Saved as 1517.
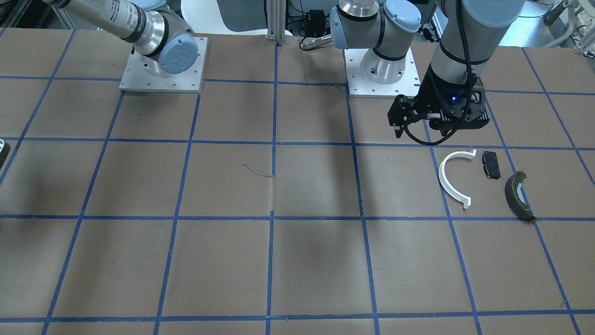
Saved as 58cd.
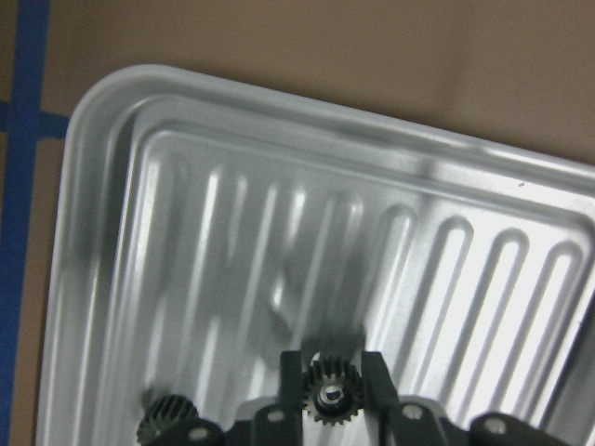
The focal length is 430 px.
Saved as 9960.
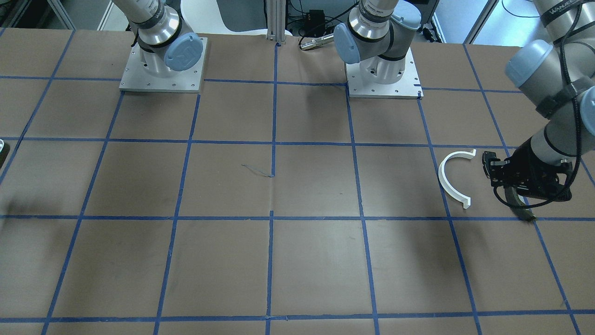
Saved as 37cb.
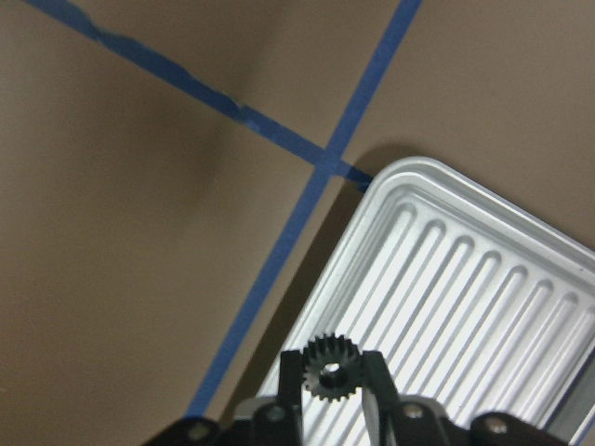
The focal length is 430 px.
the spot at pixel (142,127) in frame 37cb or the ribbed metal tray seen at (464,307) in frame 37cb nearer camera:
The spot at pixel (142,127) in frame 37cb.
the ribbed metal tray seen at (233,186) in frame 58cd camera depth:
0.148 metres.
